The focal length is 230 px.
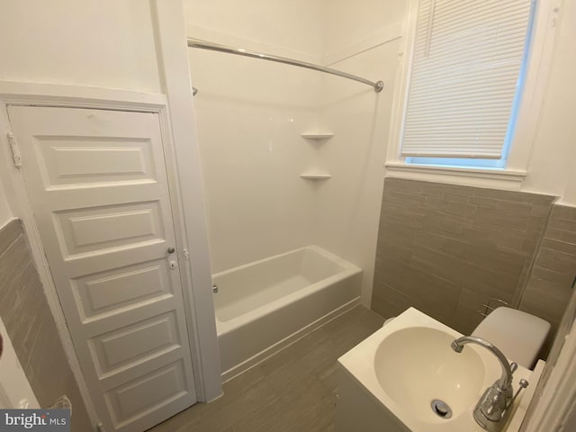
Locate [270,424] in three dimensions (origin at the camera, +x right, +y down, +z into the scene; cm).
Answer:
(-10, 118, 132)

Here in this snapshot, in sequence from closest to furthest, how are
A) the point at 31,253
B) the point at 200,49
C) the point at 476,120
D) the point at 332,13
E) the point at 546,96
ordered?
the point at 31,253 < the point at 546,96 < the point at 476,120 < the point at 200,49 < the point at 332,13

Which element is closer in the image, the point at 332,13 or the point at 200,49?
the point at 200,49

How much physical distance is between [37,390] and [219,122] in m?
1.76

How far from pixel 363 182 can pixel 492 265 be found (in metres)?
1.05

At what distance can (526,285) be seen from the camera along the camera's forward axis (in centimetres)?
123

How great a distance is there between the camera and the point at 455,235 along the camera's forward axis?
1514 millimetres

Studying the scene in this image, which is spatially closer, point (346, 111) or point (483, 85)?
point (483, 85)

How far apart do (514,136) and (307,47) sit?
1.76 meters

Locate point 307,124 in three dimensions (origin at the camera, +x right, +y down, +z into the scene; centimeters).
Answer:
(20, -92, 235)

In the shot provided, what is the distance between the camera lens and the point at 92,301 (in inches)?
39.5

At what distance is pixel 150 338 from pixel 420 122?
2.09m

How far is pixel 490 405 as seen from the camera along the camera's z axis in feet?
2.10

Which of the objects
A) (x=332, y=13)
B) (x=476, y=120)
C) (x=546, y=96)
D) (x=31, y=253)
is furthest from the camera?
(x=332, y=13)

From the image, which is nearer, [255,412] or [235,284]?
[255,412]

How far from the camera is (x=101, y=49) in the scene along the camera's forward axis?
0.85 metres

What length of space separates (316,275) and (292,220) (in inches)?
26.0

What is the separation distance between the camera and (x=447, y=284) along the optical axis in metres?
1.61

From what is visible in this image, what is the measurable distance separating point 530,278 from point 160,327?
1920mm

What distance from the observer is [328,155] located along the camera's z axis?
233 cm

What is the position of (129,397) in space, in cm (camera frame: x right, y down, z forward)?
(-81, 92, 118)

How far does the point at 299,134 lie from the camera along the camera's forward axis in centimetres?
231

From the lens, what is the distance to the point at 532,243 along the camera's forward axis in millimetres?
1235
